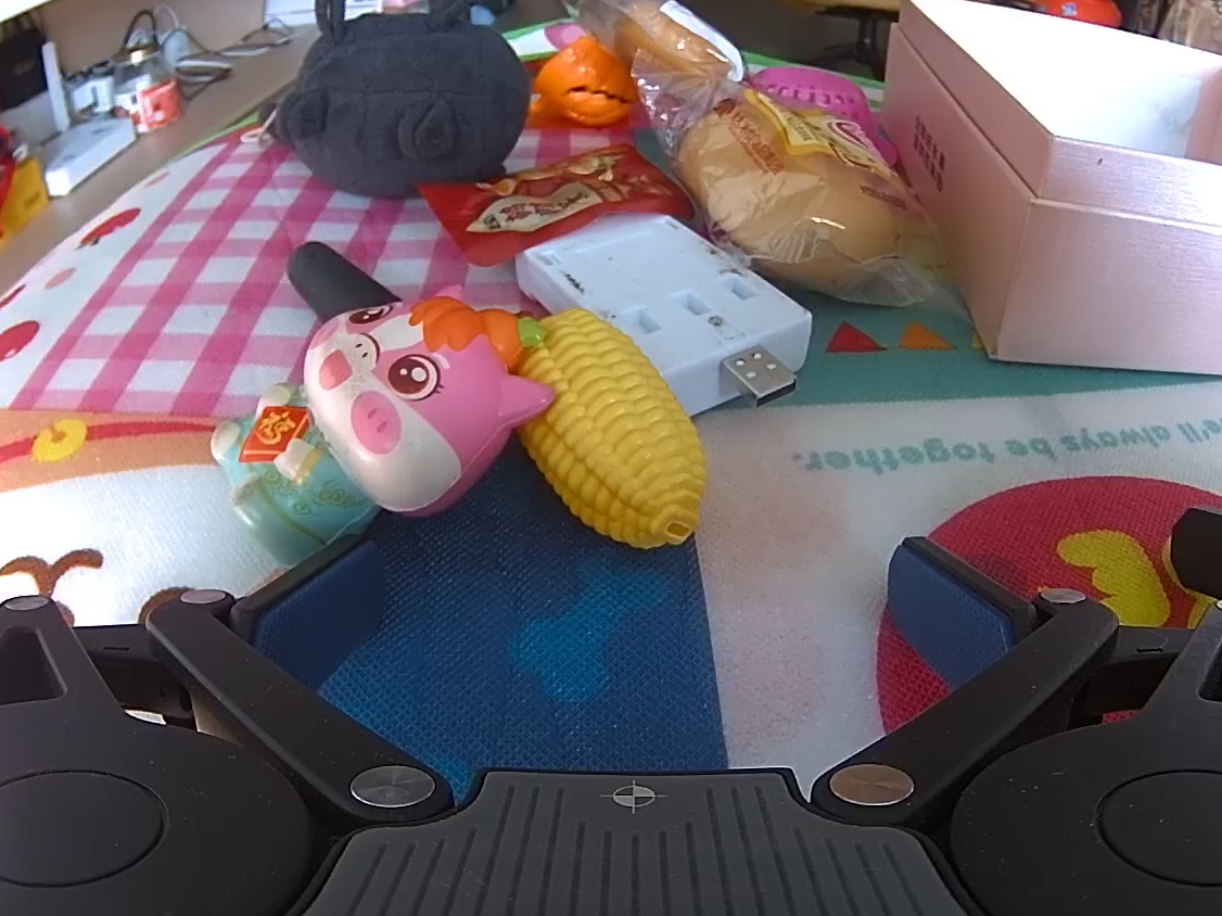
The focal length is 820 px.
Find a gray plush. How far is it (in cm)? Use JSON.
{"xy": [403, 102], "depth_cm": 25.6}
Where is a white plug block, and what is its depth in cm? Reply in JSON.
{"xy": [661, 300], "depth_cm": 20.5}
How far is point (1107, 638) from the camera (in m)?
0.08
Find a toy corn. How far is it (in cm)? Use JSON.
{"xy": [618, 440], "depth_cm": 15.3}
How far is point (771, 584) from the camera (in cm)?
15.6
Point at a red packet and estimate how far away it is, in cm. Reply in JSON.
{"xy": [554, 203], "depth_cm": 25.1}
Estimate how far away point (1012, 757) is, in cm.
6.0
